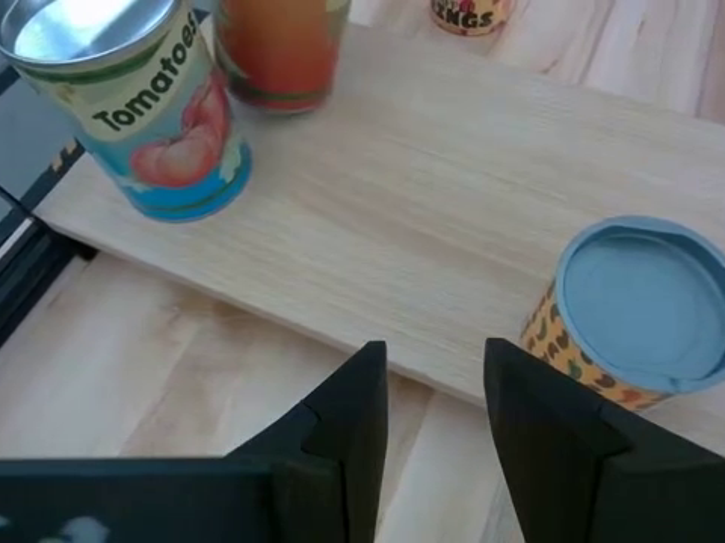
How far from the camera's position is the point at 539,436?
7.4 centimetres

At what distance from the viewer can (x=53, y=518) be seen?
0.038m

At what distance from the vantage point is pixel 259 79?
0.880 feet

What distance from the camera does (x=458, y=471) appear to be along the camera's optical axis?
0.231m

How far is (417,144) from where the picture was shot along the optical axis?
266mm

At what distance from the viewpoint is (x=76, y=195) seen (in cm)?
26.5

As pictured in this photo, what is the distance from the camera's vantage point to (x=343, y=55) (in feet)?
0.990

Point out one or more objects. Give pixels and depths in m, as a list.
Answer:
- blue-lidded can (651,308): 0.163 m

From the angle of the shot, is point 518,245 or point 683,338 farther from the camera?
point 518,245

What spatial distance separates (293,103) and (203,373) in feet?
0.512

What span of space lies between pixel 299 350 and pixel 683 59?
344mm

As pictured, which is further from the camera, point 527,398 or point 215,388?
point 215,388

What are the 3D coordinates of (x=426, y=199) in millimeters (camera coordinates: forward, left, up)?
(249, -33, 37)

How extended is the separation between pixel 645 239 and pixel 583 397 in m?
0.123

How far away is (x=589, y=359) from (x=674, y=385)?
0.025m

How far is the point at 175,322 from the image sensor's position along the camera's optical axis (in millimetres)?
278

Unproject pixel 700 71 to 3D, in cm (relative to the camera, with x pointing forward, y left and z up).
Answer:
(33.8, -24.4, 14.5)

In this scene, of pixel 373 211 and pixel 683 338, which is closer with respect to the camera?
pixel 683 338
